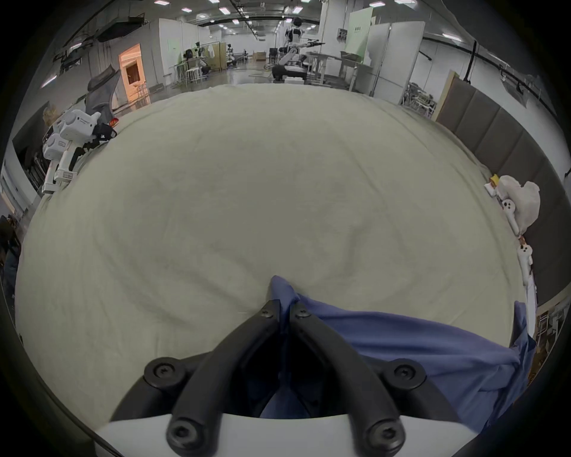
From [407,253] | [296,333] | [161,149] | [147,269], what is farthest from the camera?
[161,149]

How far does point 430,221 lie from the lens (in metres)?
0.150

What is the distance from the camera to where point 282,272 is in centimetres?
11.1

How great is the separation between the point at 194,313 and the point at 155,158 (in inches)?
8.69

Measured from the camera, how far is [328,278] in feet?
0.363

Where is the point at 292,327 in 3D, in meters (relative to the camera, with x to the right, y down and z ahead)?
(0.004, 0.051, 0.078)

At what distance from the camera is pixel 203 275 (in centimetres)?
10.5

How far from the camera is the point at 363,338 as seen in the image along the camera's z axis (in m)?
0.089

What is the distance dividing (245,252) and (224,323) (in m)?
0.051

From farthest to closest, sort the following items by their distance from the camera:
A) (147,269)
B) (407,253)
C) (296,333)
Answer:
(407,253)
(147,269)
(296,333)

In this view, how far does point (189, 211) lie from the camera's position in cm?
13.4

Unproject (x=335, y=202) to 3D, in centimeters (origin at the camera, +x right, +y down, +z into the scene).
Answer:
(4.6, -2.4, 15.1)

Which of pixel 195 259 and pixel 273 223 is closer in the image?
pixel 195 259

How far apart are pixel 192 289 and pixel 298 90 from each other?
0.578 m

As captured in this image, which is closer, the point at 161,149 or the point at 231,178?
the point at 231,178

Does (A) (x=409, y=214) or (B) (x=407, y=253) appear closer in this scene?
(B) (x=407, y=253)

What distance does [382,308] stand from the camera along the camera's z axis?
0.099 m

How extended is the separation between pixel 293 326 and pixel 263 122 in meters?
0.279

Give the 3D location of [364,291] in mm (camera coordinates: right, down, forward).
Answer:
(56, 44, 106)

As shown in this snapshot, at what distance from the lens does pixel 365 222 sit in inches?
5.54

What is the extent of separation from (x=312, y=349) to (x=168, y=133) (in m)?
0.360

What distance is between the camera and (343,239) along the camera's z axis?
12.9 cm

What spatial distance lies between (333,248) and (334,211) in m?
0.037
